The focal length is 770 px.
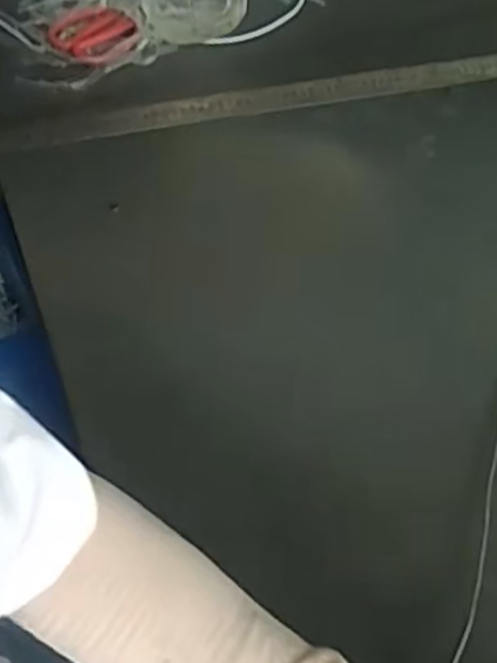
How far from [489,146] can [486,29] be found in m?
0.251

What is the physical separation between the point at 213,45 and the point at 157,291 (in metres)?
0.350

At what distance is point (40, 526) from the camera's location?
0.357 metres

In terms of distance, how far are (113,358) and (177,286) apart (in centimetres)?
8.5

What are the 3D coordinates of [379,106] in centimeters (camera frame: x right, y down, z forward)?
(13.9, -24.0, 81.5)

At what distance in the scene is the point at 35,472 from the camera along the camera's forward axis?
14.16 inches

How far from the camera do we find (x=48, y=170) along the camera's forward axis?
2.412 ft

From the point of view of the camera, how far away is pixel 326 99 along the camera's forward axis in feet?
2.666

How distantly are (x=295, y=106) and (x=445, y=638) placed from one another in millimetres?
541

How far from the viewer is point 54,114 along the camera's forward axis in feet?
2.568

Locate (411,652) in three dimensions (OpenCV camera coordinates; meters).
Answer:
(0.099, 0.195, 0.479)

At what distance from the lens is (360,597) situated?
0.506 m

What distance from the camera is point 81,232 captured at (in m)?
0.703

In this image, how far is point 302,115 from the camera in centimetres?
79.6

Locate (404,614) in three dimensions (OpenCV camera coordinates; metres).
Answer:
(0.097, 0.176, 0.492)

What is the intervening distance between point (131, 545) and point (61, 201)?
1.398ft

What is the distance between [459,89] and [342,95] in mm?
131

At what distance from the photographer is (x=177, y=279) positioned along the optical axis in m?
0.683
